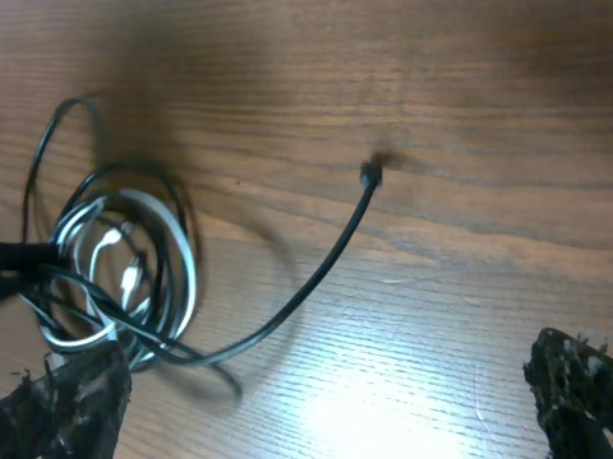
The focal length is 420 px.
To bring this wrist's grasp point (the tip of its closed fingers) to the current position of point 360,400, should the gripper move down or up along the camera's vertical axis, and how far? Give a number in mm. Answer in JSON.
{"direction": "down", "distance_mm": 70}

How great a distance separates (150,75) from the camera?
310mm

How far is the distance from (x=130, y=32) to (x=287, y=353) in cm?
26.6

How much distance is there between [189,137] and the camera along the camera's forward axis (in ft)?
0.975

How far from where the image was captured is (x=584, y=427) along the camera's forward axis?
0.081 meters

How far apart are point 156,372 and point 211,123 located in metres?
0.190

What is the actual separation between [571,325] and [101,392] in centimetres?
21.5

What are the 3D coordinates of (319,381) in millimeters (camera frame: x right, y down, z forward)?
(9, 96, 262)

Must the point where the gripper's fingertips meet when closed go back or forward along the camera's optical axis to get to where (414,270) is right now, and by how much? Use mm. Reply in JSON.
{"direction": "forward", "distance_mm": 143}

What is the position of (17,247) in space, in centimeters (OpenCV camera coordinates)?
(-16.2, 1.0, 23.5)

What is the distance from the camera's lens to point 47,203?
1.171 ft

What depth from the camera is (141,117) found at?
1.031 ft

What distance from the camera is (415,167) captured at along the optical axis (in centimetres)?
23.6

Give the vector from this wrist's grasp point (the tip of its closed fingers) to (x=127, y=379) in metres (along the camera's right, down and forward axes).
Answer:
(-0.045, 0.001, 0.004)

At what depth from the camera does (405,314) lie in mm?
240

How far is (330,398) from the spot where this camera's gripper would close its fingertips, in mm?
180

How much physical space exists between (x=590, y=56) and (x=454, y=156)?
3.15 inches

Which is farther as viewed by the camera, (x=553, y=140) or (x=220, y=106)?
(x=220, y=106)

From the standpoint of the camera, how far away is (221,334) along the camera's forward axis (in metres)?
0.291

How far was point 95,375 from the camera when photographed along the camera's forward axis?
84 mm

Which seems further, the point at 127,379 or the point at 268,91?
the point at 268,91

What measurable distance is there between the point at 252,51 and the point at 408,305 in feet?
0.630

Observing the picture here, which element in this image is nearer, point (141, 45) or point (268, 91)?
point (268, 91)

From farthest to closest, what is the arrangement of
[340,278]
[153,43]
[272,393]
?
1. [153,43]
2. [272,393]
3. [340,278]

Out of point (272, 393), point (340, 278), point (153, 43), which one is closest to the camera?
point (340, 278)

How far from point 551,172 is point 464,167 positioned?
0.140 feet

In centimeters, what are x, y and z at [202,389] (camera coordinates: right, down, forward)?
(-7.4, 11.5, 29.9)
